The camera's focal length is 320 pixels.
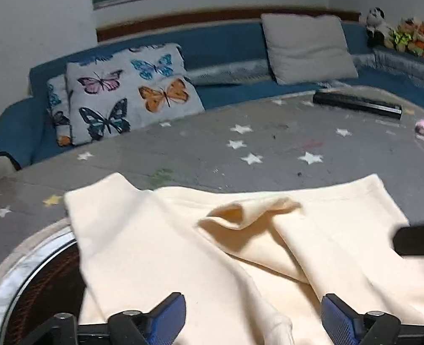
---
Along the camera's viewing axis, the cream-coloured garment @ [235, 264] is 0.22 m out.
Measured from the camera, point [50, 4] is 1.48 m away.
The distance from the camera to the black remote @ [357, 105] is 0.51 m.
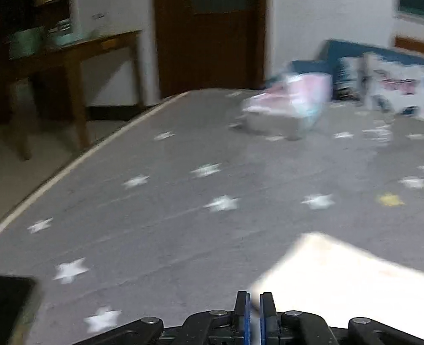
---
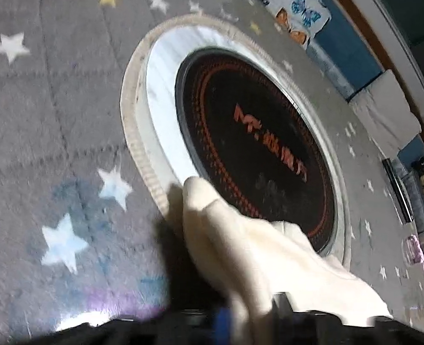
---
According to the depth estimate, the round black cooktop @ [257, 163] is 0.28 m from the camera.
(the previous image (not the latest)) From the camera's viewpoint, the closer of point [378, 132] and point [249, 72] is point [378, 132].
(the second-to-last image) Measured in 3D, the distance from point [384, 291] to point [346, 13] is 2.00 m.
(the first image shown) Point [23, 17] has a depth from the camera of 1.44 m.
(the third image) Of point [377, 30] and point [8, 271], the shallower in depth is point [8, 271].
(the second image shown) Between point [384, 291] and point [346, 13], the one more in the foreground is point [384, 291].
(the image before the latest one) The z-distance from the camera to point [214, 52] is 2.24 m.
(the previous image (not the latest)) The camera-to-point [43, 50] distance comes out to 1.89 m.
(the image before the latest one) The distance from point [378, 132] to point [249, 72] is 1.88 m.
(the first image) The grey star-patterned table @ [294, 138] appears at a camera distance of 0.43 m.
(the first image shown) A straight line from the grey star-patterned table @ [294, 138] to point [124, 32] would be 1.80 m long.
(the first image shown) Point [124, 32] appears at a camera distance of 1.84 m.
